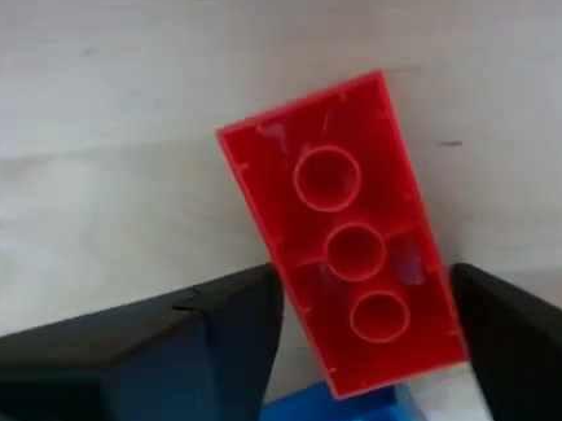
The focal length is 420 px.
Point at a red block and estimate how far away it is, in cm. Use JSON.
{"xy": [317, 157], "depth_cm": 8.4}
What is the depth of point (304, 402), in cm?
11.7
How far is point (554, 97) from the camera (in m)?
0.098
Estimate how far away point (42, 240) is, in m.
0.108
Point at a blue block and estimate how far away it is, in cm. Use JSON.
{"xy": [372, 416], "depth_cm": 10.4}
